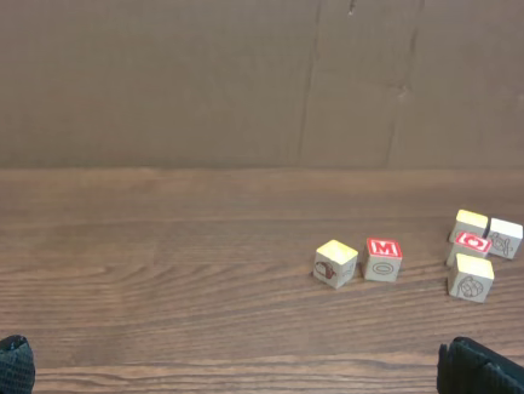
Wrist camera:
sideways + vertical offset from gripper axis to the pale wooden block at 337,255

9.9 cm to the right; 12.3 cm down.

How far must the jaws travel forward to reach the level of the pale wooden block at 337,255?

Approximately 25.0 cm.

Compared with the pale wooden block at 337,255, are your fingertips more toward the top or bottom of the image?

Bottom.

